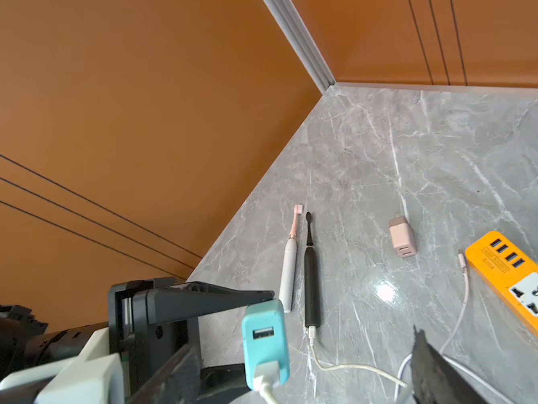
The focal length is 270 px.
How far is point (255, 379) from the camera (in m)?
0.153
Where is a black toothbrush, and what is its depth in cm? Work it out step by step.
Position in the image: (310, 257)
Endpoints: (310, 213), (313, 336)
Apparent size = sqrt((313 - 310)^2 + (336 - 213)^2) = 123 px
True size ≈ 22.5 cm
Distance = focal length * true size / apparent size = 270 * 22.5 / 123 = 49.4 cm
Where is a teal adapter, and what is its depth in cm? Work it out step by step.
Position in the image: (265, 342)
Endpoints: (243, 346), (286, 341)
Apparent size = sqrt((286 - 243)^2 + (346 - 341)^2) = 43 px
True size ≈ 2.6 cm
Distance = focal length * true size / apparent size = 270 * 2.6 / 43 = 16.3 cm
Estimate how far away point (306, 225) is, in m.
0.578
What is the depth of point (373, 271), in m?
0.440
